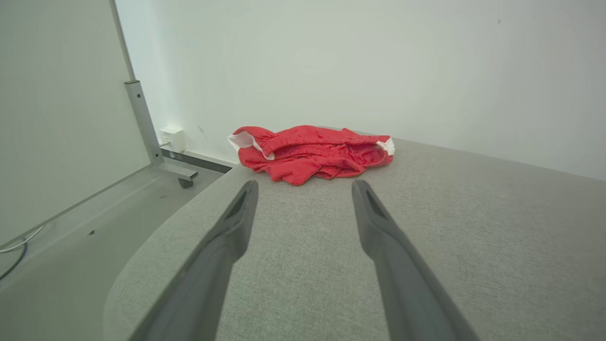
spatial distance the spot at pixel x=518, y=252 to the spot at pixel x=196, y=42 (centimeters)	92
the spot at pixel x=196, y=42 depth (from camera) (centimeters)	76
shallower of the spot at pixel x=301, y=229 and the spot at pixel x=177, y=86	spot at pixel x=301, y=229
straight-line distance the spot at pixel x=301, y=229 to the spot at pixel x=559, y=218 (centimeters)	33
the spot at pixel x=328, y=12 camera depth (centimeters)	59
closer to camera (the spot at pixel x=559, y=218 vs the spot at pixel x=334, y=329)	spot at pixel x=334, y=329
